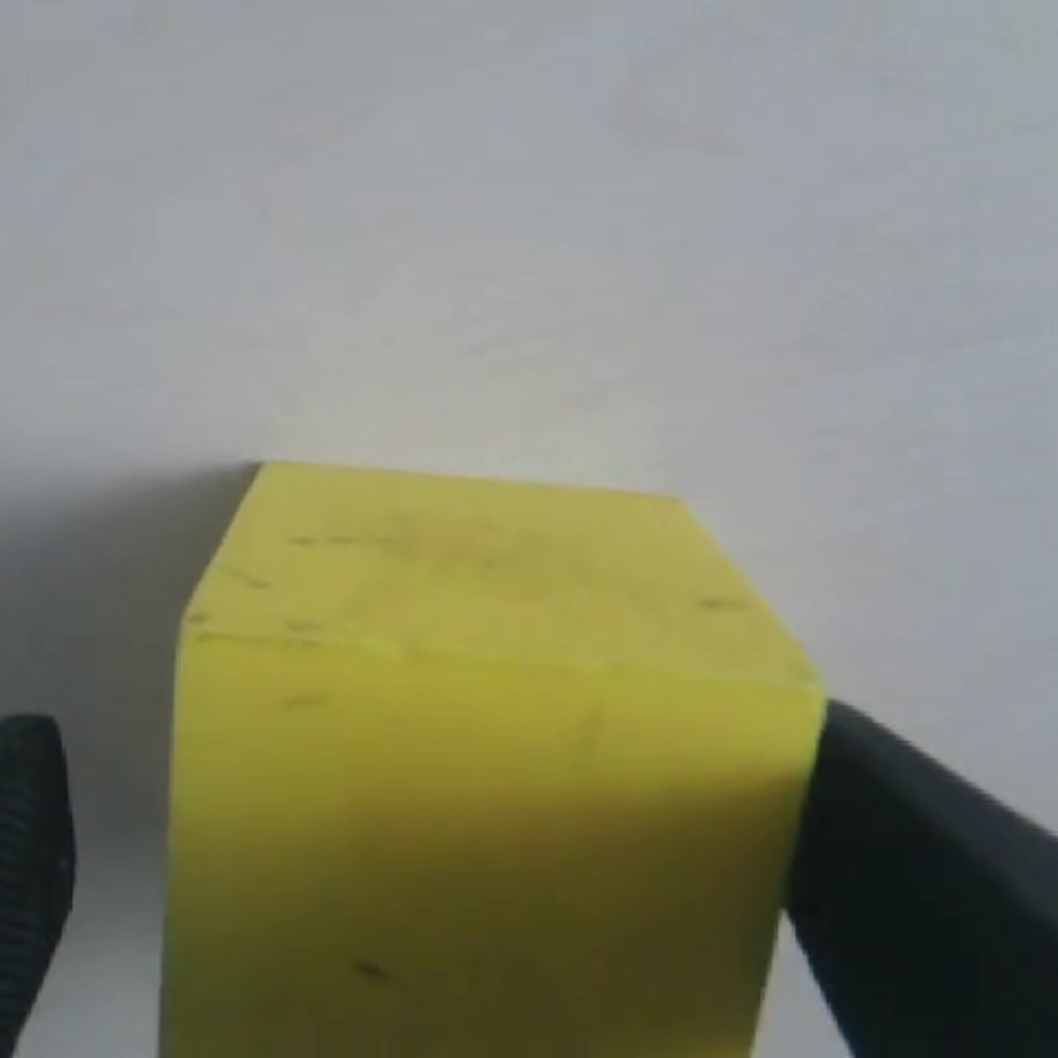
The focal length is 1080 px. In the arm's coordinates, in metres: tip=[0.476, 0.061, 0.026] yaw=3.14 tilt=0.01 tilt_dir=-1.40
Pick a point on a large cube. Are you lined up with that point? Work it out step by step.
Large cube: at (494, 732)
Spot straight below the gripper: (425, 790)
Error right in the image ~ 0.006 m
Error up in the image ~ 0.017 m
Image right, in the arm's axes = (cos(yaw), sin(yaw)) = (cos(3.14), sin(3.14)) = (-1.000, 0.002)
Image up, in the arm's axes = (-sin(yaw), cos(yaw)) = (-0.002, -1.000)
Move = error right * image right + error up * image up = 0.006 * (-1.000, 0.002) + 0.017 * (-0.002, -1.000) = (-0.006, -0.017) m
Target = tip + move = (0.476, 0.061) + (-0.006, -0.017) = (0.470, 0.044) m
Length of the move = sqrt((-0.006)**2 + (-0.017)**2) = 0.018 m
Lined up (within 0.02 m)? 0.018 < 0.02, so yes
